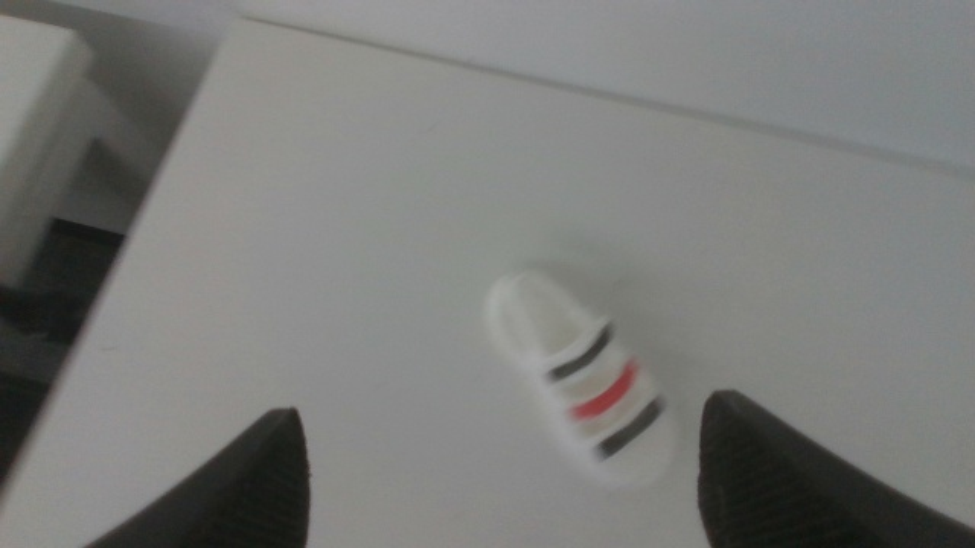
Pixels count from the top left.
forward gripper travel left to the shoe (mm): 195
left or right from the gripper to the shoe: right
